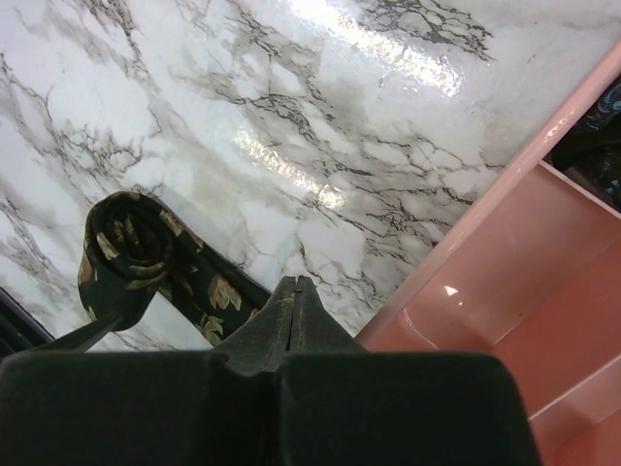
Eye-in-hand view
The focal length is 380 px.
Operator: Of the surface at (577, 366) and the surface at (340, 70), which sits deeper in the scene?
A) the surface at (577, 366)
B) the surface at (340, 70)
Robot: B) the surface at (340, 70)
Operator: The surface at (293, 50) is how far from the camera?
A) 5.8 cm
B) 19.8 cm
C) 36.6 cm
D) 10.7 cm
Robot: B) 19.8 cm
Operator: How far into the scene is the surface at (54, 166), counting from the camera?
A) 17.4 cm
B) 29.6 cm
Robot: B) 29.6 cm
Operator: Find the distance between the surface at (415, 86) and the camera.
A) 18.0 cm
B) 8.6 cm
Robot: A) 18.0 cm
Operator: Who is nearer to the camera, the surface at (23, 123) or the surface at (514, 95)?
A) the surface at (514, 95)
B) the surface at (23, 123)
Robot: A) the surface at (514, 95)
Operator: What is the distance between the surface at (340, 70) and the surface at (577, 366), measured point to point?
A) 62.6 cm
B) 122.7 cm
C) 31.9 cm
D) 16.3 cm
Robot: D) 16.3 cm
